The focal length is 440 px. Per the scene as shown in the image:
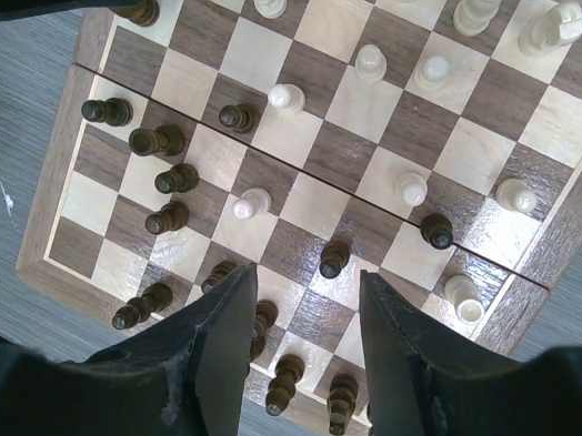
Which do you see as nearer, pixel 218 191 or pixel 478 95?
pixel 478 95

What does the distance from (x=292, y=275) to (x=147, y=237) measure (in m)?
0.089

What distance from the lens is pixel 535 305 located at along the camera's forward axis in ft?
0.717

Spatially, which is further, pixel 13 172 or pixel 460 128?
pixel 13 172

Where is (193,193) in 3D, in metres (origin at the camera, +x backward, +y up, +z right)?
(-0.247, 0.014, -0.054)

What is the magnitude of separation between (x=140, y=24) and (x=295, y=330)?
0.605 feet

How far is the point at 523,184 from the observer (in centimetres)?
19.6

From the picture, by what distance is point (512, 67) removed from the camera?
0.661 ft

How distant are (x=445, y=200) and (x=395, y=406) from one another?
0.155 m

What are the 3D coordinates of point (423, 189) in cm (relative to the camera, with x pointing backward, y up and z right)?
(-19.6, 1.3, 6.1)

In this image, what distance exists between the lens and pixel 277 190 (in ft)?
0.774

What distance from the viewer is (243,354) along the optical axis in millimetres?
127

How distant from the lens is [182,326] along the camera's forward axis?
0.309 feet

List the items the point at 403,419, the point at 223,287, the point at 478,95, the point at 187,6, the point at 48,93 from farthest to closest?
1. the point at 48,93
2. the point at 187,6
3. the point at 478,95
4. the point at 223,287
5. the point at 403,419

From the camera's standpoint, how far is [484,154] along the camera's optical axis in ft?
0.691

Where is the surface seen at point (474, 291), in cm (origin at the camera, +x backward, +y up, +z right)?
(-21.1, -3.7, 9.2)

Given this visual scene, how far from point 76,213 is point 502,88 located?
0.245m

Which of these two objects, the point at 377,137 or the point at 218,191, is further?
the point at 218,191

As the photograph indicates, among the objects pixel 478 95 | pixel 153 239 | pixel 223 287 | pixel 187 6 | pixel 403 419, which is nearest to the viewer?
pixel 403 419

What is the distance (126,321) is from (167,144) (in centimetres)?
9.5

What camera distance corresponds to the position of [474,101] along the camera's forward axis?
20.8 cm

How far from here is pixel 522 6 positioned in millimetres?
196

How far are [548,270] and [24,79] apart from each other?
32.8 centimetres
